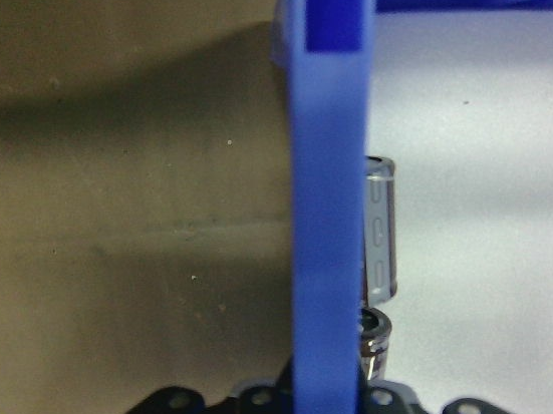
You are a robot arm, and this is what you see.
Q: Tell me the distance from the viewpoint to pixel 149,16. Report lengths in centimetres. Just the number.
A: 19.8
Q: What is the distance between the camera and pixel 207,91? Report lengths in centimetres. Just the number.
A: 21.1
Q: is the camera less than 60 cm away from pixel 19,373
A: Yes
Q: Say which is more distant from the camera: pixel 509,103 or pixel 226,354.
A: pixel 226,354
Q: What's the distance to pixel 132,94 from the camera position? Report lengths in centimetres. Just the number.
A: 20.8
Q: At what distance from the camera does pixel 144,125 appear? Report lengths in centimetres. Just the number.
A: 21.4
Q: how far is it pixel 144,125 to pixel 132,94
Report lengths in centimetres. Just the number.
A: 1.4
